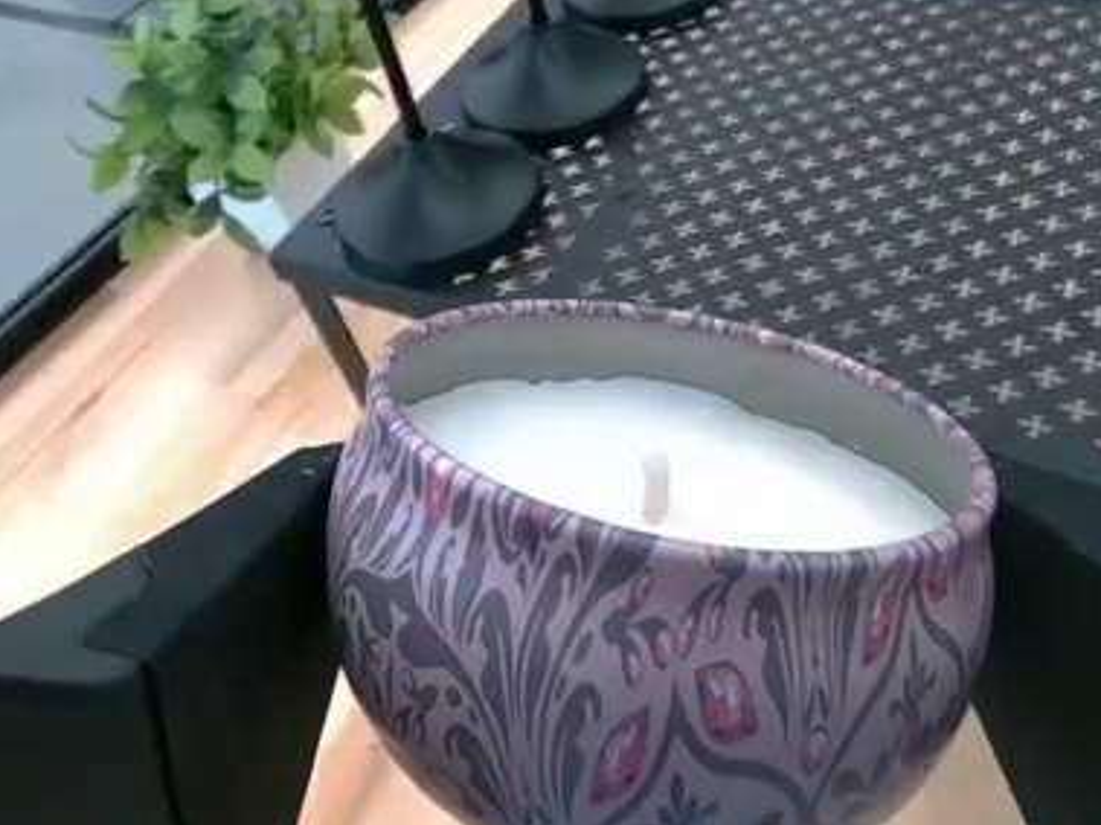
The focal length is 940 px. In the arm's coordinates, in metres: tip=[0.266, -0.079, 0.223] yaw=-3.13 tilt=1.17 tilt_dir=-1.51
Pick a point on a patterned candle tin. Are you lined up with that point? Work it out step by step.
Patterned candle tin: at (663, 559)
Spot straight below the gripper: (646, 482)
Gap right in the image ≈ 0.001 m
Gap up in the image ≈ -0.029 m
Image right, in the arm's axes = (cos(yaw), sin(yaw)) = (cos(-3.13), sin(-3.13)) = (-1.000, -0.012)
Image up, in the arm's axes = (-sin(yaw), cos(yaw)) = (0.012, -1.000)
Move = gap right × image right + gap up × image up = 0.001 × (-1.000, -0.012) + (-0.029) × (0.012, -1.000) = (-0.001, 0.029) m
Goal = tip + move = (0.266, -0.079) + (-0.001, 0.029) = (0.265, -0.050) m
Length of the move = √((-0.001)² + 0.029²) = 0.029 m
Lined up (within 0.02 m)? 0.029 ≥ 0.02, so no
